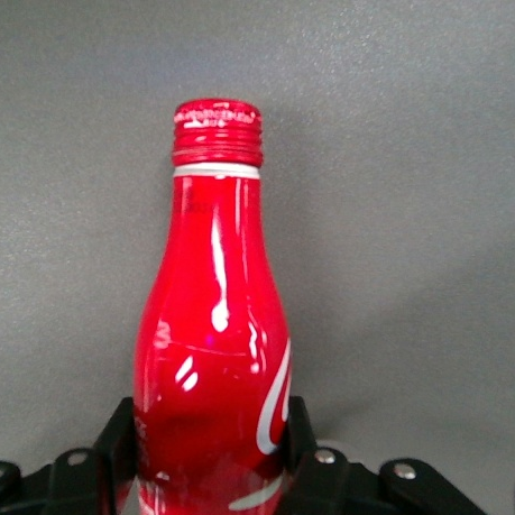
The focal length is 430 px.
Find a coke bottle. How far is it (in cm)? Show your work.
Position in the image: (212, 361)
Opposite edges: (141, 318), (284, 318)
Size in the image = 284 − 141 = 143 px
Real size ≈ 4.2 cm
Depth = focal length × real size ÷ size in the image = 430 × 4.2 ÷ 143 = 12.6 cm
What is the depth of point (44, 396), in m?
0.17
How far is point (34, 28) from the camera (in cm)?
15.4
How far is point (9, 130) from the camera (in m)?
0.16
